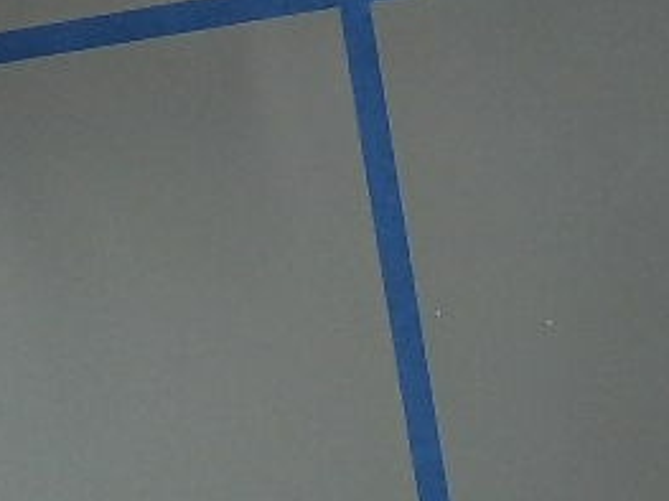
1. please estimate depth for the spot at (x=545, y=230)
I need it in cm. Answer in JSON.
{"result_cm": 38}
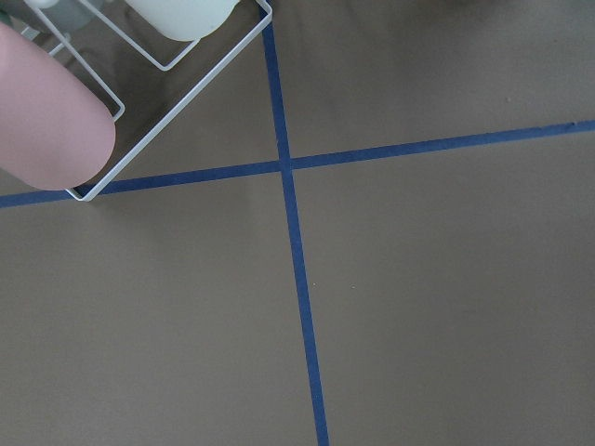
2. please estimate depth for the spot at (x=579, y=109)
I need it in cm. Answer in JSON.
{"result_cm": 39}
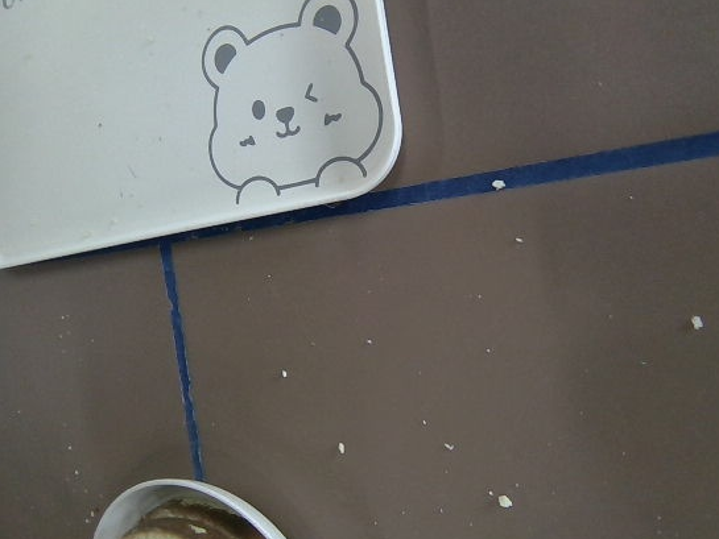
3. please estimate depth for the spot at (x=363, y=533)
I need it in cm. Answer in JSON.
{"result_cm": 35}
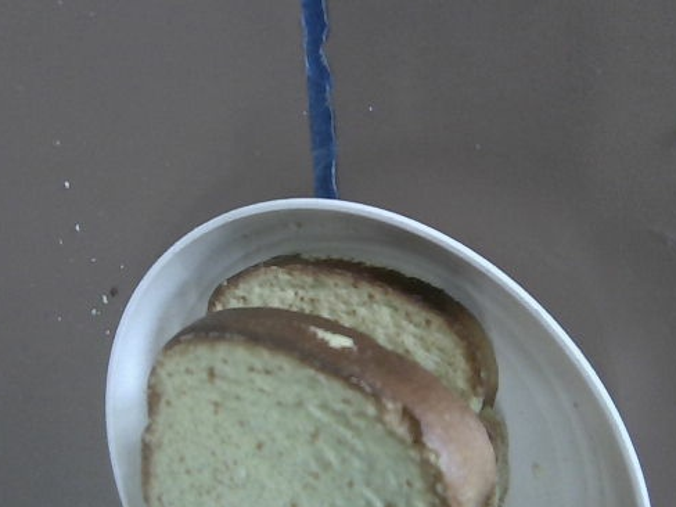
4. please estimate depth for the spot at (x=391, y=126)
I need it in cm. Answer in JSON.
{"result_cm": 21}
